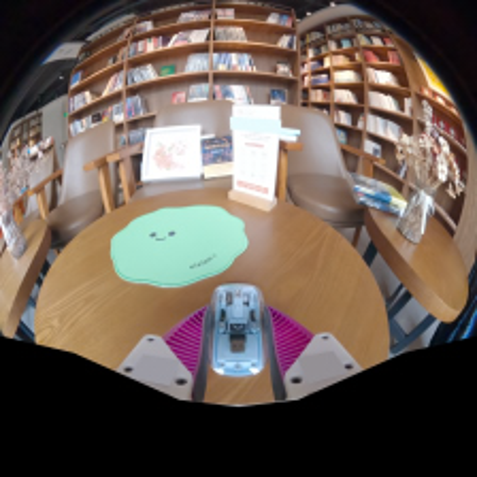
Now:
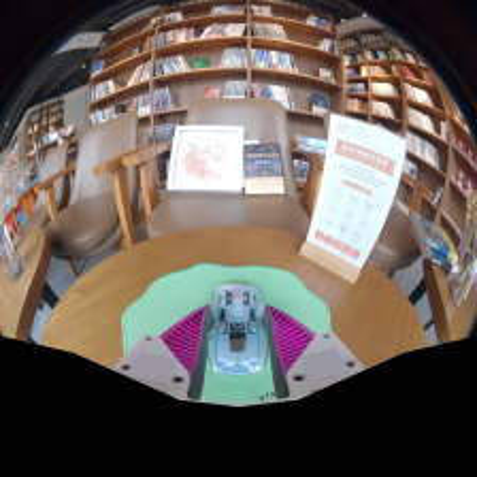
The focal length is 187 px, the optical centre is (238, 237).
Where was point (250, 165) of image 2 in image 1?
[207, 155]
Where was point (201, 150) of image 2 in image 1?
[167, 147]
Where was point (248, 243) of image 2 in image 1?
[194, 197]
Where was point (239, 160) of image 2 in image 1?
[197, 152]
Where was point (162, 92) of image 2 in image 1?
[134, 100]
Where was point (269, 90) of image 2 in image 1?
[229, 90]
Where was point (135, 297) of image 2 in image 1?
[121, 230]
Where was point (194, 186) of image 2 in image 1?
[163, 176]
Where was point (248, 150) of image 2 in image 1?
[205, 143]
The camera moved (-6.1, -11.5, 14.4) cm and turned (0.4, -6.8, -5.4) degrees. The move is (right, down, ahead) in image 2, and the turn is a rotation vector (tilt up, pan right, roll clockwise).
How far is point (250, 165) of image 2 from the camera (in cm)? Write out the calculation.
In image 1: (207, 155)
Lens distortion: too large to triangulate
Depth ≈ 70.4 cm
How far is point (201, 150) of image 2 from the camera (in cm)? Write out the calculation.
In image 1: (167, 147)
Lens distortion: too large to triangulate
Depth ≈ 69.9 cm
